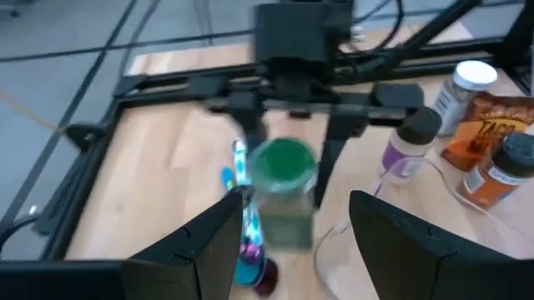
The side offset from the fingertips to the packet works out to 25.1 centimetres right.
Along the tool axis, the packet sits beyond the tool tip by 20.7 centimetres.
